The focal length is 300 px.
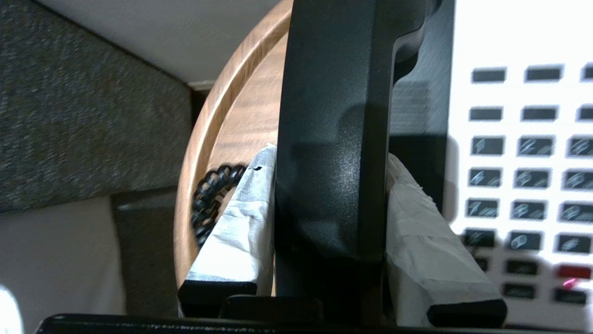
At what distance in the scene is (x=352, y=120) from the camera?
97 mm

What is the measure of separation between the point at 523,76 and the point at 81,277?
0.580m

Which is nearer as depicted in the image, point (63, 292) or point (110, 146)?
point (63, 292)

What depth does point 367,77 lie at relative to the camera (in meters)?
0.096

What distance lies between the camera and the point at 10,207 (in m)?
0.344

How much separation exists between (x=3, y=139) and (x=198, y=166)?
292 millimetres

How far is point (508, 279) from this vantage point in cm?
14.7

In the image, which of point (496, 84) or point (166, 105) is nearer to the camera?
point (496, 84)

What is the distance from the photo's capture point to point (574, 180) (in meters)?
0.135

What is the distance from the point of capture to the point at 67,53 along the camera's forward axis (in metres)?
0.414

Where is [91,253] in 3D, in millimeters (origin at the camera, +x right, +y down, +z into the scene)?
(-331, 130, 476)

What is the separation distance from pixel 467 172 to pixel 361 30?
0.301 ft

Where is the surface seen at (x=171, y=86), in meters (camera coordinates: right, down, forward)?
(-0.278, -0.191, 0.661)

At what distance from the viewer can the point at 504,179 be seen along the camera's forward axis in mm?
142

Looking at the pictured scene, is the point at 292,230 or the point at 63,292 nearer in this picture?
the point at 292,230

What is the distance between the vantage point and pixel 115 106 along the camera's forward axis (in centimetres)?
49.8

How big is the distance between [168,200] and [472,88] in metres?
0.676

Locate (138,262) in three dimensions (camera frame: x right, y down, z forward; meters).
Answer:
(-0.311, 0.178, 0.584)

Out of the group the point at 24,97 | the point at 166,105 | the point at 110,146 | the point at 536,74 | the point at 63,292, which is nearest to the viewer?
the point at 536,74

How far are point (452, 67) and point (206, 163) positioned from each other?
0.165 m

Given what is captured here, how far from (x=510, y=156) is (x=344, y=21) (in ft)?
0.341

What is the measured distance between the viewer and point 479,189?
14.5 cm

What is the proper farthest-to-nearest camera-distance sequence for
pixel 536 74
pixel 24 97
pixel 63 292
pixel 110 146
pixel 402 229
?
1. pixel 110 146
2. pixel 63 292
3. pixel 24 97
4. pixel 536 74
5. pixel 402 229
